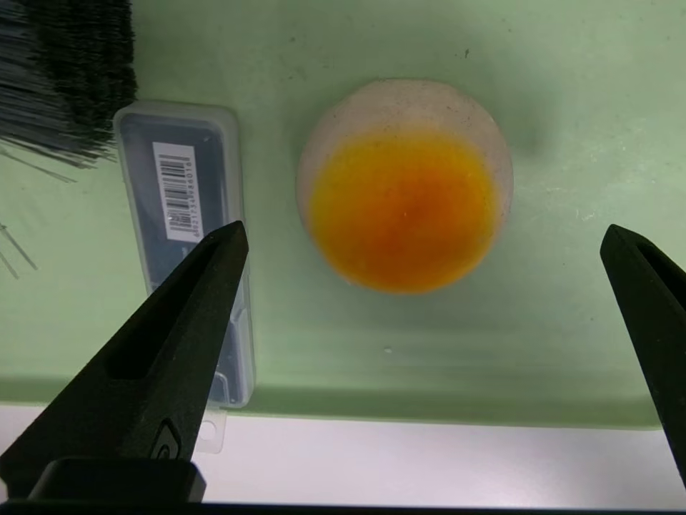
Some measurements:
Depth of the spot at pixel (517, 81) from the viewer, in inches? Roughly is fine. 5
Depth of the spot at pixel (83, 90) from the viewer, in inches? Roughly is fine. 5
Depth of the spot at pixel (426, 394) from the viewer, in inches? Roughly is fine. 8
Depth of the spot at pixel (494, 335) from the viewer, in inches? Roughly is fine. 7
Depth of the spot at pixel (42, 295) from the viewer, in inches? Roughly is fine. 8
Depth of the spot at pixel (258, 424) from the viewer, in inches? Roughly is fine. 9
